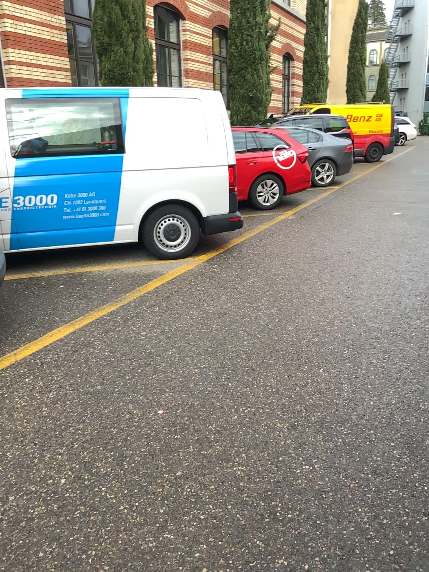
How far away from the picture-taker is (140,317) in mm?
3926

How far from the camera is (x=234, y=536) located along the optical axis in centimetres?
184

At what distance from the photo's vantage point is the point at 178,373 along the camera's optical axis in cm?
305

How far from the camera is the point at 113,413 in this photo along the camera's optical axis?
2.64m

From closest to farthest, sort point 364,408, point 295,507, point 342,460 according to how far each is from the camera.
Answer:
point 295,507 → point 342,460 → point 364,408

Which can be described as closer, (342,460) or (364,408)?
(342,460)

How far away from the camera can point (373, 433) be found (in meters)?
2.43

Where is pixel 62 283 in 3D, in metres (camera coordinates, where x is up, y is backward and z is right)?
(-0.04, -4.75, -1.51)

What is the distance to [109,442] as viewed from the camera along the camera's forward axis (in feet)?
7.85

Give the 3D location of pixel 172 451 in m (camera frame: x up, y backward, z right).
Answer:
(-0.83, -2.31, -0.20)

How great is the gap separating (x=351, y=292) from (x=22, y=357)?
2.81 meters

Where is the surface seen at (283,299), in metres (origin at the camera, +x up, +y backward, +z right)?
(-0.18, -4.26, 0.63)

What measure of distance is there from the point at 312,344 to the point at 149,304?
1.53m

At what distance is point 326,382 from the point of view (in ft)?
9.56

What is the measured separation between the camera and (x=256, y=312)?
3.98 m

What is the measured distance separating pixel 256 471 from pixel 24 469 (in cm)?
108

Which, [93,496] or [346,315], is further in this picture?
[346,315]

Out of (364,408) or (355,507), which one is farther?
(364,408)

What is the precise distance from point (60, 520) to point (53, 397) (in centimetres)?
96

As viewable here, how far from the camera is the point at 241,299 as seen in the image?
4277mm

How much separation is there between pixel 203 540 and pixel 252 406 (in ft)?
3.07

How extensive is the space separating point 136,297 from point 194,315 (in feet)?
2.33

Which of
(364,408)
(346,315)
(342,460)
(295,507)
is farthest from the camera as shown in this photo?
(346,315)
